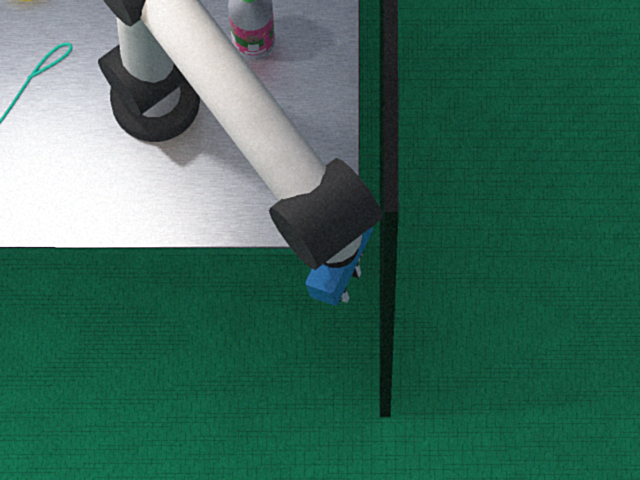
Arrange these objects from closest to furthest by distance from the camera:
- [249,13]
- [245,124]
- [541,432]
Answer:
[245,124] → [249,13] → [541,432]

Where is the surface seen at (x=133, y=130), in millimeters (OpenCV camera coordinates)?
(-283, -166, 4089)

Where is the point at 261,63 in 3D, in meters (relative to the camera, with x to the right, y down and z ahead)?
(-0.090, -0.272, 4.157)

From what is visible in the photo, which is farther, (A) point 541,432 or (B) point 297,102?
(A) point 541,432

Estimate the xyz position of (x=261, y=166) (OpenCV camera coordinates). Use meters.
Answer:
(-0.078, -0.098, 3.590)

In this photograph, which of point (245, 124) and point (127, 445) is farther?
point (127, 445)

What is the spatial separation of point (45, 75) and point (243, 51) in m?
0.308

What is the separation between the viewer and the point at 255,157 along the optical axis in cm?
359.0

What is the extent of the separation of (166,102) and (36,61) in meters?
0.244

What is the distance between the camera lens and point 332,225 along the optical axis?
140.08 inches

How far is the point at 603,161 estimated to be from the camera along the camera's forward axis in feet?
16.651

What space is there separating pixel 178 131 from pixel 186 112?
0.032 meters

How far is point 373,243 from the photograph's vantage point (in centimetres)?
502.8

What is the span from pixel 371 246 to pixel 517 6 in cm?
56.4

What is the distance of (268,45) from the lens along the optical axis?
13.568 feet

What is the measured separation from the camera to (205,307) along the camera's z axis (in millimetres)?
4991

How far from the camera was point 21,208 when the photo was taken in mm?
4084

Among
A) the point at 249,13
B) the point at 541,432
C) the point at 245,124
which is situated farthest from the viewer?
the point at 541,432

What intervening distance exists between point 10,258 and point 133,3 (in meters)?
1.514

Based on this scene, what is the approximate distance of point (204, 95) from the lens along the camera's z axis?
141.87 inches

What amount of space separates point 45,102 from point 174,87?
255 millimetres

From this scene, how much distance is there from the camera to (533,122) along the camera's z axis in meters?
5.103

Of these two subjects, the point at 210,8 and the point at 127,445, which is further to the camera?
the point at 127,445
